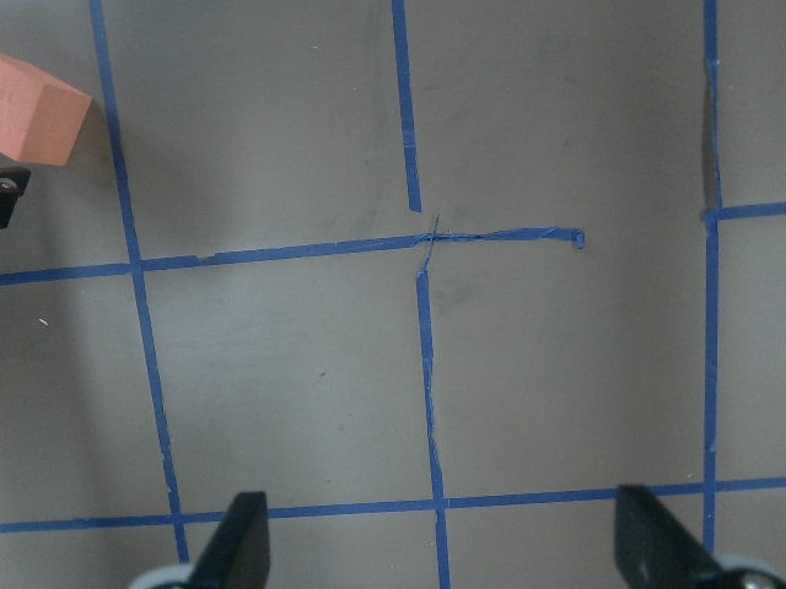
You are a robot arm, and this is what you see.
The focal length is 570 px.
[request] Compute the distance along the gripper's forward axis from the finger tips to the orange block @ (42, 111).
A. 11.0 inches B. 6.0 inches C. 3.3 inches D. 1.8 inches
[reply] A.
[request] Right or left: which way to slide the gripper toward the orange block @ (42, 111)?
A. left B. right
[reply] A.
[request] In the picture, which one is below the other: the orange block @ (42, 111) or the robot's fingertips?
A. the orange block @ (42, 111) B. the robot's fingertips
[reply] B.
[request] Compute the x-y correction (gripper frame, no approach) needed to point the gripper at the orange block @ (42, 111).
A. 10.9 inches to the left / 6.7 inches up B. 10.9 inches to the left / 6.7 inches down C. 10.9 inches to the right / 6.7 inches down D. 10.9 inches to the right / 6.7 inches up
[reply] A.
